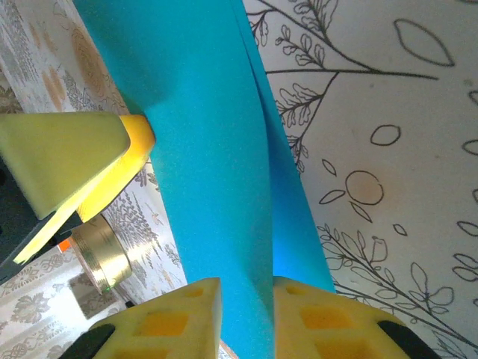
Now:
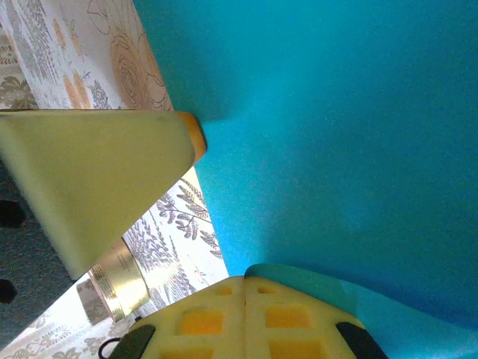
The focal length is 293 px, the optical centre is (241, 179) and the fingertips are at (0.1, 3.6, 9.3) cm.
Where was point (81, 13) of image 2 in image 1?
[48, 15]
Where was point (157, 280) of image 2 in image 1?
[138, 253]
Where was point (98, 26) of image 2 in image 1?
[62, 24]
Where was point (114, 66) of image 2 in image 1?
[76, 54]
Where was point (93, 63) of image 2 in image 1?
[62, 56]
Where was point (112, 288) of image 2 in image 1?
[96, 260]
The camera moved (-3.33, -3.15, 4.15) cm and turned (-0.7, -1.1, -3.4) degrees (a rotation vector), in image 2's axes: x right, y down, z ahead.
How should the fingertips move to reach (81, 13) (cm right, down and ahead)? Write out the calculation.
Match in image 1: (48, 15)
Lens distortion: small
With the camera's turn undone = (48, 15) rotated by (0.7, 1.1, 3.4) degrees = (65, 1)
Parallax in x = 65 - 81 = -16 px
Pixels from centre = 65 - 241 = -176 px
Depth = (focal length × move right - pixels from centre × move ahead) / parallax = (293 × (-3.33) - (-176) × 4.15) / (-16) = (-975.69 - (-730.4)) / (-16) = -245.29 / (-16) = 15.3 cm
Right of the camera ≈ -8.5 cm
Down from the camera ≈ -8.7 cm
Offset = (right, down, depth) - fingertips = (-8.5, -8.7, 15.3) - (0.1, 3.6, 9.3) = (-8.6, -12.3, 6.0) cm
Would closing now pinch that exact spot? no
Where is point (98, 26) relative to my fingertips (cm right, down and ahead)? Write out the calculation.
Match in image 1: (62, 24)
Lens distortion: small, but the parallax is too slight for a reliable depth
Estimated depth ≈ 13.5 cm
Right of the camera = (x - centre x) × depth / focal length = (98 - 241) × 13.5 / 293 = -6.6 cm
Down from the camera = (y - centre y) × depth / focal length = (26 - 179) × 13.5 / 293 = -7.0 cm
Offset = (right, down, depth) - fingertips = (-6.6, -7.0, 13.5) - (0.1, 3.6, 9.3) = (-6.7, -10.6, 4.2) cm
Would closing now pinch that exact spot? no
